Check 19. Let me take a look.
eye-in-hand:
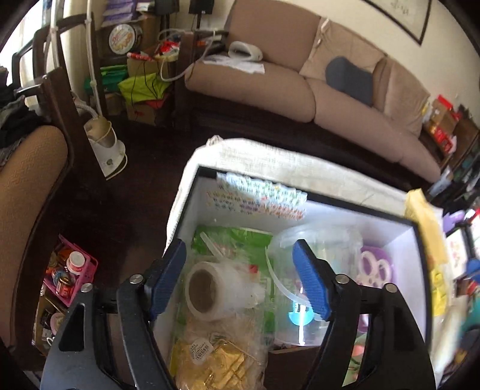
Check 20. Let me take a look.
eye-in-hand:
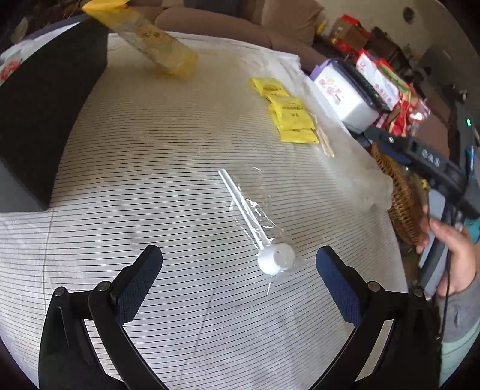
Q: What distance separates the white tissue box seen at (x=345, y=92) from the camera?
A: 0.331 m.
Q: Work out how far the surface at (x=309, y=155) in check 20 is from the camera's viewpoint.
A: 0.264 m.
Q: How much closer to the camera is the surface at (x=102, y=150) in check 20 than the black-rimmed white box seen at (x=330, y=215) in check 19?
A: 0.043 m.
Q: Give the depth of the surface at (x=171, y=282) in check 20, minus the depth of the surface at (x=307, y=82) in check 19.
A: -0.763 m.
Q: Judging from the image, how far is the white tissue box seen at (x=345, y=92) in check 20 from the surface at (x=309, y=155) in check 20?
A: 0.232 m.
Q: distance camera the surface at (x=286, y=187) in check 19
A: 0.171 m.
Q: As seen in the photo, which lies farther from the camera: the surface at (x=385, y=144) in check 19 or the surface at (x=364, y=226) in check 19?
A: The surface at (x=385, y=144) in check 19.
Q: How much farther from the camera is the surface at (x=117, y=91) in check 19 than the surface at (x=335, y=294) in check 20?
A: 0.793 m.
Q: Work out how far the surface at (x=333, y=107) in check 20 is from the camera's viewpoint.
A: 0.367 m.
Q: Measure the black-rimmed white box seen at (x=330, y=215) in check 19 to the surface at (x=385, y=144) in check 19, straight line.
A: 0.934 m.
